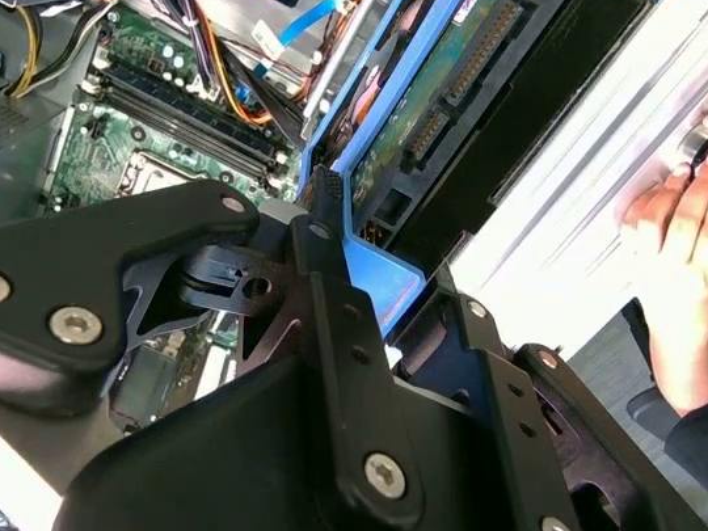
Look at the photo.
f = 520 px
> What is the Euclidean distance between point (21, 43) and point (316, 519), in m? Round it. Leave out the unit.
0.43
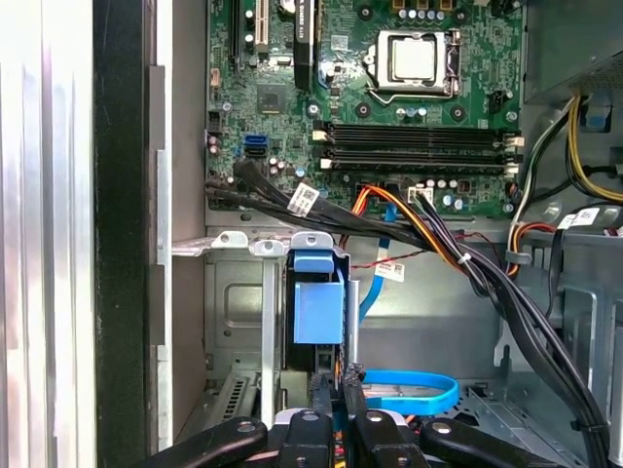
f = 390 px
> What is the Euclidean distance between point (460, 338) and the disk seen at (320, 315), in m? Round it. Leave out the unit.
0.21
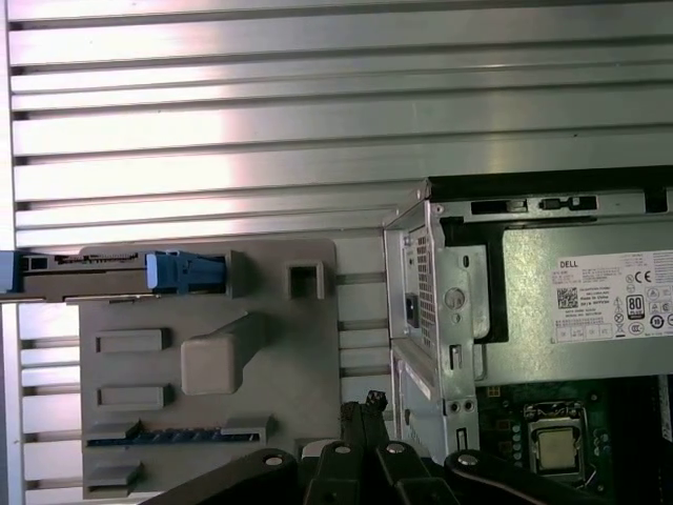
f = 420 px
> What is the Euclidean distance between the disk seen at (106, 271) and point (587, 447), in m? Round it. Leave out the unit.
0.38
